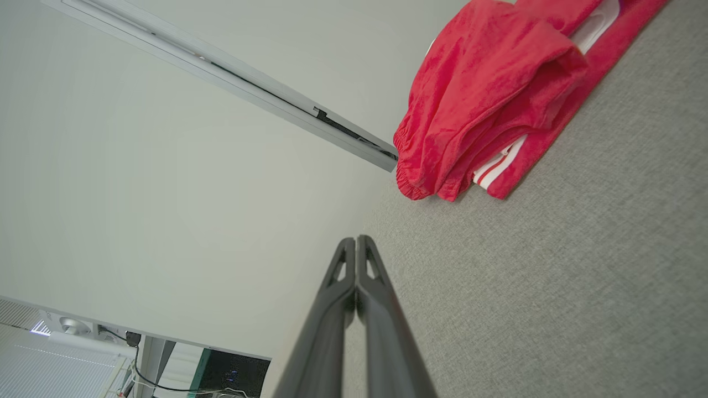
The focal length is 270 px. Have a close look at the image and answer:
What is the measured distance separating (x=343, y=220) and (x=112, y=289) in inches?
32.12

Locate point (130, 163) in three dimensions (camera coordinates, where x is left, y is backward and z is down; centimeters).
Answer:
(58.3, -70.1, -15.0)

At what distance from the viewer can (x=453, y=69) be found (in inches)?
9.67

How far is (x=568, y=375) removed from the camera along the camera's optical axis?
0.137 metres

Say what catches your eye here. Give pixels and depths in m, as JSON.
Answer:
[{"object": "garment", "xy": [486, 99], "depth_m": 0.188}]

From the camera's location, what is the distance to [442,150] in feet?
0.729

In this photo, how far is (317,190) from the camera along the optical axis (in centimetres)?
76.7

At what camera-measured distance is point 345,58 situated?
61.1 cm

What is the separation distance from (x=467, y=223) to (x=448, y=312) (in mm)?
77

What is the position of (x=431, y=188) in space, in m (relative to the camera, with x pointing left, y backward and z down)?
(-0.072, -0.254, -0.030)

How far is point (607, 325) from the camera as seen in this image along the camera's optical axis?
0.131m

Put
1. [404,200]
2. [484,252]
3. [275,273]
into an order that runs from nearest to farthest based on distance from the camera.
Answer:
[484,252]
[404,200]
[275,273]

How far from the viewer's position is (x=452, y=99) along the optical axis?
0.218 metres

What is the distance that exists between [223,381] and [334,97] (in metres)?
1.786

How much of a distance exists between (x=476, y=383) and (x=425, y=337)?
2.24 inches

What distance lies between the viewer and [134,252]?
832 millimetres

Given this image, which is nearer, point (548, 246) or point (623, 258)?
point (623, 258)

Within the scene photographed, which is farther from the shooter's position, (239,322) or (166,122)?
(239,322)
